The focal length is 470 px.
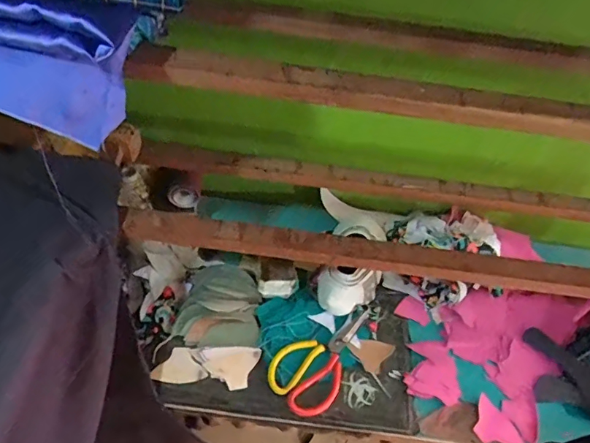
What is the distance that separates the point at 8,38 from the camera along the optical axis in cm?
37.6

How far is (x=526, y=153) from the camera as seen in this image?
85.3cm

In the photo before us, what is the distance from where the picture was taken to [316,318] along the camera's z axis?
2.652 feet

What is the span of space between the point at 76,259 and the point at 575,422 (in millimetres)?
776

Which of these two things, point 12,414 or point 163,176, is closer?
point 12,414

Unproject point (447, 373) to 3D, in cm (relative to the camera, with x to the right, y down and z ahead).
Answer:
(25.5, 25.5, 78.4)

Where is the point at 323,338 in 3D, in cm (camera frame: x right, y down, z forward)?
(4.7, 19.3, 77.1)

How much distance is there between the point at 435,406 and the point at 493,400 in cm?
10.1

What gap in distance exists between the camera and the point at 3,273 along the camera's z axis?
1.702ft

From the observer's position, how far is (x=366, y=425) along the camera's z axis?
71.3 centimetres

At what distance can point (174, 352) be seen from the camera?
751 millimetres

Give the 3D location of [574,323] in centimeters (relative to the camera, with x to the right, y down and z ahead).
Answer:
(50.6, 18.5, 84.9)

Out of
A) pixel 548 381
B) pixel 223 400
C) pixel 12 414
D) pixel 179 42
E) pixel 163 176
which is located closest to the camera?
pixel 12 414

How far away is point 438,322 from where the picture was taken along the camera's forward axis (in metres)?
0.877

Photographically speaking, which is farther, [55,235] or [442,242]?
[442,242]

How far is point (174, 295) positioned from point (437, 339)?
464 mm

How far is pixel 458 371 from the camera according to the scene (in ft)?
2.602

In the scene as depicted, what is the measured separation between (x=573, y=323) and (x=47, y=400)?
850mm

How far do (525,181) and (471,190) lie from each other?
337 mm

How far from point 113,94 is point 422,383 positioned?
0.626 meters

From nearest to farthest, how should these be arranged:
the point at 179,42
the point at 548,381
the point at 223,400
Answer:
1. the point at 179,42
2. the point at 223,400
3. the point at 548,381

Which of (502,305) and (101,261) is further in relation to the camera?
(502,305)

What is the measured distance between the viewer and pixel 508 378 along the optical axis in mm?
795
